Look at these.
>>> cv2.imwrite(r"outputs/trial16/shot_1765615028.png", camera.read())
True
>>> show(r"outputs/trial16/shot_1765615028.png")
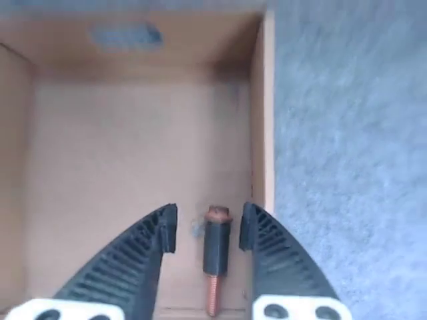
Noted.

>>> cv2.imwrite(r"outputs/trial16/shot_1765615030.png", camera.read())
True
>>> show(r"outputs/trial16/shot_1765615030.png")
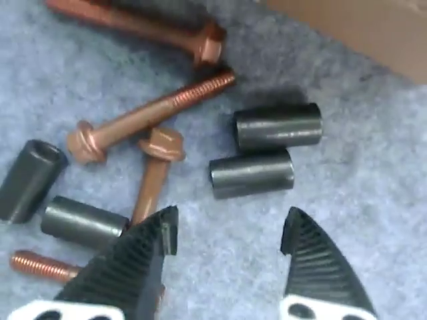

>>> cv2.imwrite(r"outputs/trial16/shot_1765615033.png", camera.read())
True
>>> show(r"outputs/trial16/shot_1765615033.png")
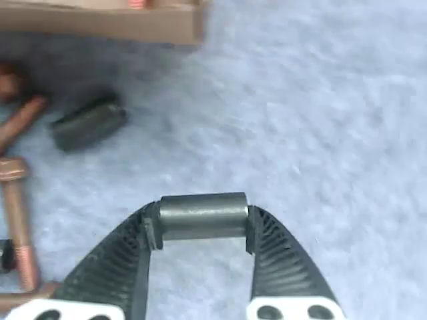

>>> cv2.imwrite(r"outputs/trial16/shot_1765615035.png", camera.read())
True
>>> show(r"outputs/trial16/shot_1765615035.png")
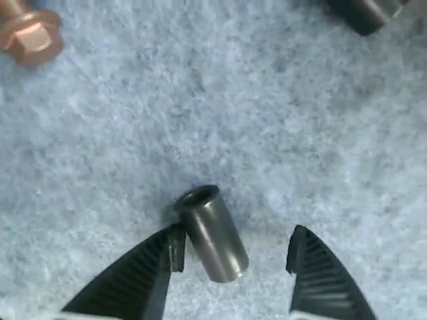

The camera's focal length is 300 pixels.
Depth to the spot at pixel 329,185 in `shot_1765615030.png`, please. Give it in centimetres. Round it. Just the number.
14
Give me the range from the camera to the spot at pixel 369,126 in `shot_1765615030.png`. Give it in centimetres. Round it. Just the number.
13
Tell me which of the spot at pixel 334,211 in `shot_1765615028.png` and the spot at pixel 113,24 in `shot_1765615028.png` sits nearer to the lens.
spot at pixel 113,24 in `shot_1765615028.png`
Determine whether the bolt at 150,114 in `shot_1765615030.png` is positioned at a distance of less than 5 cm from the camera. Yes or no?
No.
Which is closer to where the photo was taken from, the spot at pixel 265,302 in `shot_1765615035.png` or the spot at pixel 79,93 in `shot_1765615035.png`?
spot at pixel 79,93 in `shot_1765615035.png`
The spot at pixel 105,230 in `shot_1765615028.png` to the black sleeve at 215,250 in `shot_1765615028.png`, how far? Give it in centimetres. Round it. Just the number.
9
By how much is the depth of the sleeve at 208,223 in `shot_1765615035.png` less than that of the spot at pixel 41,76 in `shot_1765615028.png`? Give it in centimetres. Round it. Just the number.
13
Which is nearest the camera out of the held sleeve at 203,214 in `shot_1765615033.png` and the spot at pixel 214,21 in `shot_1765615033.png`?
held sleeve at 203,214 in `shot_1765615033.png`
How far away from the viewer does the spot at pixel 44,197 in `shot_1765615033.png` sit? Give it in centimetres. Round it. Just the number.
16
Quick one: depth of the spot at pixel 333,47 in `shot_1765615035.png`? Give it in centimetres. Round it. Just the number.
11
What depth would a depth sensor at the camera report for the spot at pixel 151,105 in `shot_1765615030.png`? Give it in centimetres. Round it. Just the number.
13
